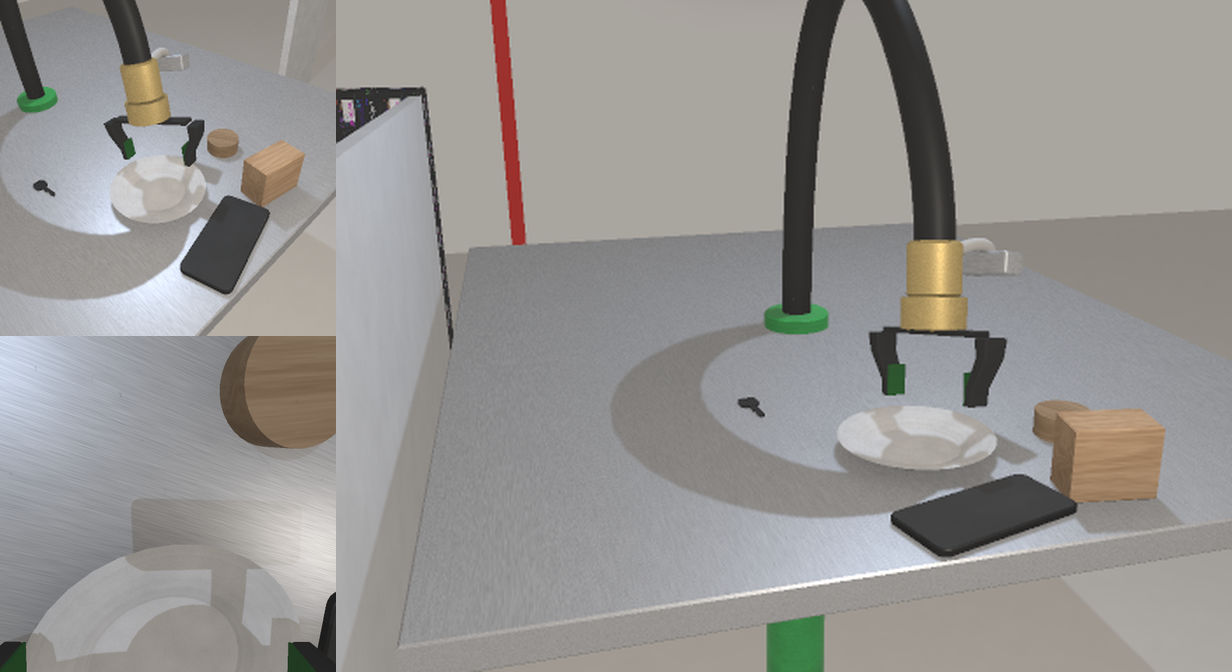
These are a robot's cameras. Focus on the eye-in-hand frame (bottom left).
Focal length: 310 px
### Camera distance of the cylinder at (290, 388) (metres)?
0.131m.

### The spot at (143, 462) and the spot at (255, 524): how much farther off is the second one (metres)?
0.023m.

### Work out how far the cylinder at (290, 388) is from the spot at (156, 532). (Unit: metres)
0.089m.

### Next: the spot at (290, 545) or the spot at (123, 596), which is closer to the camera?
The spot at (123, 596).

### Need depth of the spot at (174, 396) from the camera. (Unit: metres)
0.145m.

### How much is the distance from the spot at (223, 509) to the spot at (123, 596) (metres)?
0.068m.

